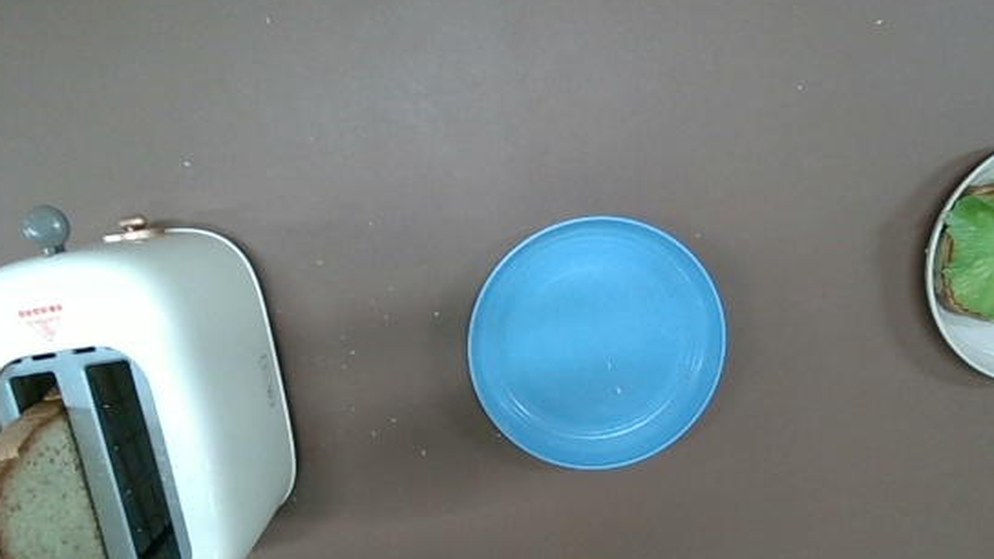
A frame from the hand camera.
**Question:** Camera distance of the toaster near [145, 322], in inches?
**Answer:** Approx. 15 in

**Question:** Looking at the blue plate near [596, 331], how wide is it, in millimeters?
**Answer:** Approx. 199 mm

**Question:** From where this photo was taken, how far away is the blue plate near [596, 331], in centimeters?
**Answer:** Approx. 55 cm

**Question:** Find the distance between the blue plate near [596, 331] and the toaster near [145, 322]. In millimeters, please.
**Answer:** Approx. 317 mm

